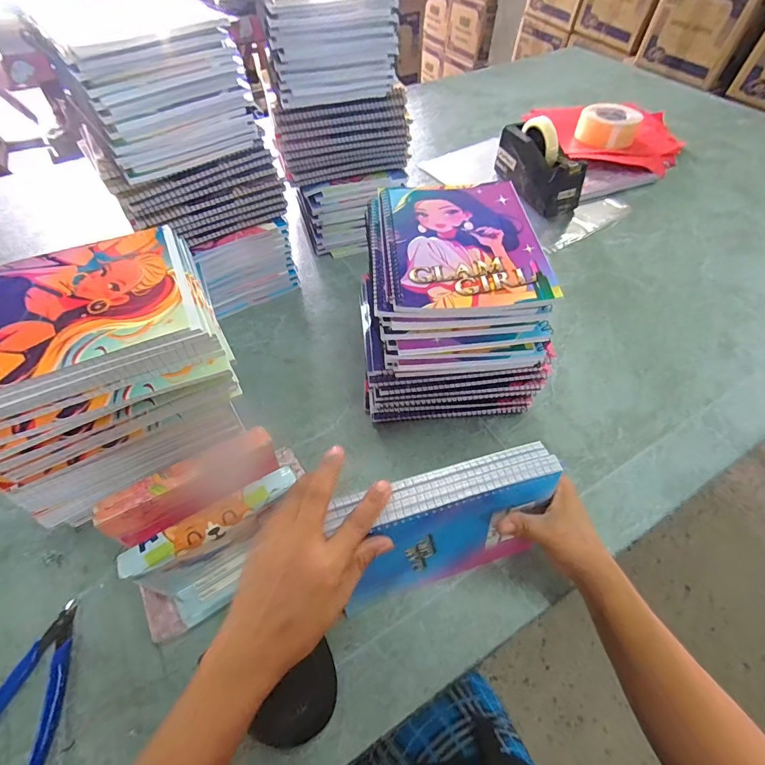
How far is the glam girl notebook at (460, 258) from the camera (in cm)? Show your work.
Endpoints: (385, 258), (547, 258)
Real size ≈ 16.3 cm
Apparent size = 547 - 385 = 162 px
Focal length ≈ 410 px
Distance = focal length × real size / apparent size = 410 × 16.3 / 162 = 41.3 cm
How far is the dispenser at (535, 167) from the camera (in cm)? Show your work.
Endpoints: (498, 144), (579, 203)
Real size ≈ 19.3 cm
Apparent size = √((579 - 498)² + (203 - 144)²) = 100 px
Distance = focal length × real size / apparent size = 410 × 19.3 / 100 = 79.1 cm
